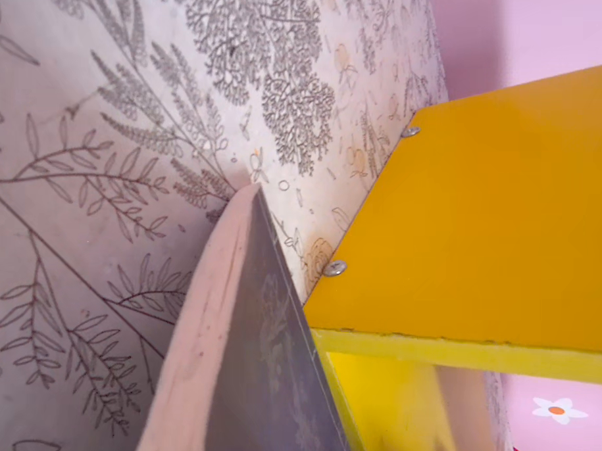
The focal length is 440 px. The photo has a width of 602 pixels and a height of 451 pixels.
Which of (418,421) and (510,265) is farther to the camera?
(418,421)

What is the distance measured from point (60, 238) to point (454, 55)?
397 millimetres

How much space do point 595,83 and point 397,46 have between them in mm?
104

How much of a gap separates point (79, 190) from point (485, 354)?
0.425ft

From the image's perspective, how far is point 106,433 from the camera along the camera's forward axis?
0.10m

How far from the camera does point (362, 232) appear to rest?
22.6 cm

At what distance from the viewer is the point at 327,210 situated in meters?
0.21

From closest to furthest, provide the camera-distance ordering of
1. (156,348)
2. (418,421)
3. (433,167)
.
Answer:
1. (156,348)
2. (433,167)
3. (418,421)

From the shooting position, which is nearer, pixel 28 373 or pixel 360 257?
pixel 28 373

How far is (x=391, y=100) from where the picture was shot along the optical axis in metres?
0.29

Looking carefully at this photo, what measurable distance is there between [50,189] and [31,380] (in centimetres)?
4.2

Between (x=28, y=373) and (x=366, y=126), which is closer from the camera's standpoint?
(x=28, y=373)

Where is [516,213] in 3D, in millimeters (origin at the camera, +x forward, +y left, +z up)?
(196, -84, 2)

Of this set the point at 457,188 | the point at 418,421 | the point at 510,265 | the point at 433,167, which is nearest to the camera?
the point at 510,265

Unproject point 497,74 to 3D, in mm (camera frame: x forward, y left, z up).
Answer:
(425, -158, 113)

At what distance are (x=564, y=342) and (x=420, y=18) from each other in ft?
0.85

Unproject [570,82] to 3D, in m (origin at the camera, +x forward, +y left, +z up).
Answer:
(0.277, -0.140, 0.068)

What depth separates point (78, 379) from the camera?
0.10 metres

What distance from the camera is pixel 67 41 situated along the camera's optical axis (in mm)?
106

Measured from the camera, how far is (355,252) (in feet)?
0.70

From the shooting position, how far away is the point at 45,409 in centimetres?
9.0

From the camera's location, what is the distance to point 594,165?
0.20 m

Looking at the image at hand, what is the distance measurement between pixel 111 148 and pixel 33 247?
0.03 metres
